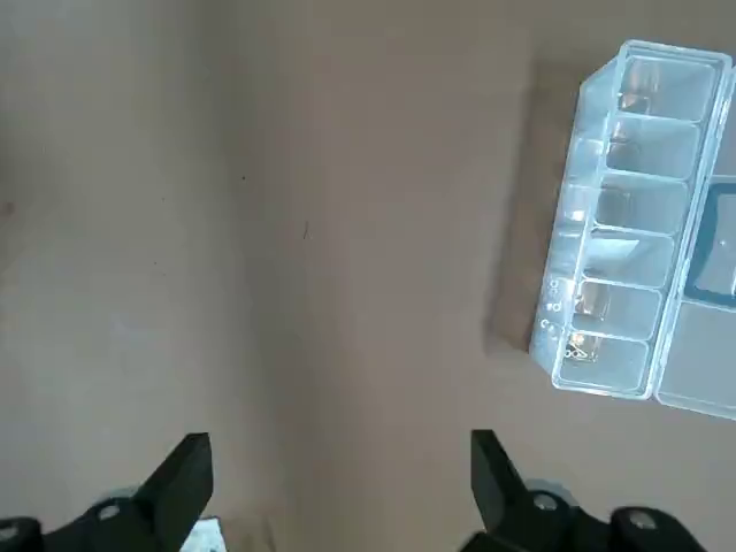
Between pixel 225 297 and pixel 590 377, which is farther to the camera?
pixel 225 297

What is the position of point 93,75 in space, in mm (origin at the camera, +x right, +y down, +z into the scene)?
(-329, -242, 526)

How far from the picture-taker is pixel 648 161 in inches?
19.81

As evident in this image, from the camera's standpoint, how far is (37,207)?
0.547 metres

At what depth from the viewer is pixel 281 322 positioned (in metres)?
0.566

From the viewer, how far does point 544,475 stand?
1.945 ft

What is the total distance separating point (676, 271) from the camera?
0.451 metres

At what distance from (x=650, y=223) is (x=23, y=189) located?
0.737m

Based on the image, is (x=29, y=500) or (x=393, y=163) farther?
(x=29, y=500)

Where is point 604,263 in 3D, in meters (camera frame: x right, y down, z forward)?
(0.272, -0.016, 0.514)

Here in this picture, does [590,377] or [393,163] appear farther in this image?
[393,163]

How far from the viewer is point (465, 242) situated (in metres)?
0.552

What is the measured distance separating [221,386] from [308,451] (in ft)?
0.470

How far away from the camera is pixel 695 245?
471 millimetres

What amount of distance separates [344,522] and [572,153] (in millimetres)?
559

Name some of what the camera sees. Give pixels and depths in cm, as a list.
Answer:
- box (616, 288): 49.8 cm

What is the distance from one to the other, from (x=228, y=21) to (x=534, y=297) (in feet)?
1.631

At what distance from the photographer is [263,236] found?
1.810ft
